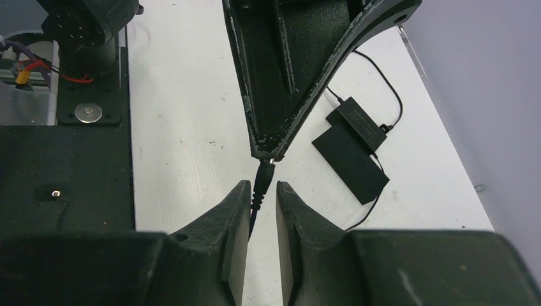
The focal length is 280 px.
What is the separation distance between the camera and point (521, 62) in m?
0.577

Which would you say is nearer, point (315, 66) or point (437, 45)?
point (315, 66)

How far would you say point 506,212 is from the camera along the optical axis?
1.998 ft

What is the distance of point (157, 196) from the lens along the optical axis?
0.349 m

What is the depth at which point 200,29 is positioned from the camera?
0.494 metres

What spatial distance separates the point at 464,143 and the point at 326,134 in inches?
17.36

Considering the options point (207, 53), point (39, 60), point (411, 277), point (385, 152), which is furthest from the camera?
point (385, 152)

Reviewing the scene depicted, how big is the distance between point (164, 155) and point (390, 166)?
1.372 feet

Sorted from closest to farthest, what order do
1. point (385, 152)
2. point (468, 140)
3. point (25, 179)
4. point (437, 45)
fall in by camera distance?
point (25, 179) < point (385, 152) < point (468, 140) < point (437, 45)

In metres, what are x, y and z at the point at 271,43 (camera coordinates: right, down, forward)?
(0.001, -0.050, 0.126)

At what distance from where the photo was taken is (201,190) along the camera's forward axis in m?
0.375

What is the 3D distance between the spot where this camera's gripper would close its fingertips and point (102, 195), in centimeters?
26.2

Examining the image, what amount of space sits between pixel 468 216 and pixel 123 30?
74.3 cm

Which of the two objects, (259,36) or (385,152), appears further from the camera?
(385,152)

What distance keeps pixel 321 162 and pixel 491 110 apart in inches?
18.25

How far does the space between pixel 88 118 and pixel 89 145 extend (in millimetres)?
35

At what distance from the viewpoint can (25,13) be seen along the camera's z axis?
0.377 m

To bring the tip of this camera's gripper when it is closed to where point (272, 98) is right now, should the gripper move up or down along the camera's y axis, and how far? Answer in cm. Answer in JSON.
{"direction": "up", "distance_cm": 4.4}

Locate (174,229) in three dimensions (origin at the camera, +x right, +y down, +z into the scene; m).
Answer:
(-0.116, 0.096, 0.342)

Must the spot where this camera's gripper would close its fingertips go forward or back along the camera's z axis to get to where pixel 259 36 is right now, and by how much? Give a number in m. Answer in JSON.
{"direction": "back", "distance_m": 0.024}

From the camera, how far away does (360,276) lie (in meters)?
0.032

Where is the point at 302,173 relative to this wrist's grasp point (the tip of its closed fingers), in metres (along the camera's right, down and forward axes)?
(0.058, 0.016, 0.304)

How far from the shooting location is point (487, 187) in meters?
0.641

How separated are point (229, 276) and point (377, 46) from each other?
0.767 m

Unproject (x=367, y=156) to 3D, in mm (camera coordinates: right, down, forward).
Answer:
(176, 7, 492)

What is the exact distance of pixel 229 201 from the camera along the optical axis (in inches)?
4.31

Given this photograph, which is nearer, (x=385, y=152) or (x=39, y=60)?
(x=39, y=60)
